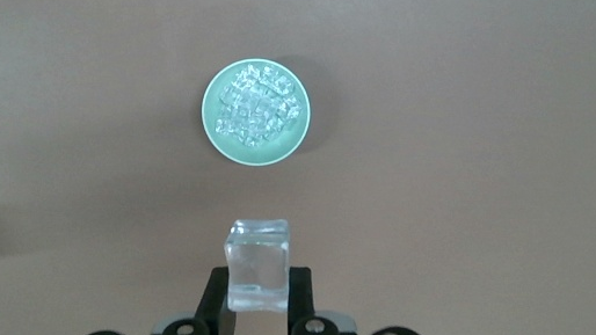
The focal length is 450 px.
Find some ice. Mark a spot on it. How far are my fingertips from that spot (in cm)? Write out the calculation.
Where the fingertips would meet: pixel (260, 291), depth ≈ 16.4 cm
Ice: pixel (257, 242), depth ≈ 16.9 cm
Ahead = object depth − fingertip depth = 16.9 − 16.4 = 0.5 cm
Right of the fingertips ≈ -0.1 cm
Down from the fingertips ≈ -1.7 cm
Distance = √(ahead² + right² + down²) = √(0.5² + (-0.1)² + (-1.7)²) = 1.8 cm
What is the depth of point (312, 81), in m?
0.603
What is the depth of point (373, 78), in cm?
60.1
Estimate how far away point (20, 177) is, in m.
0.632
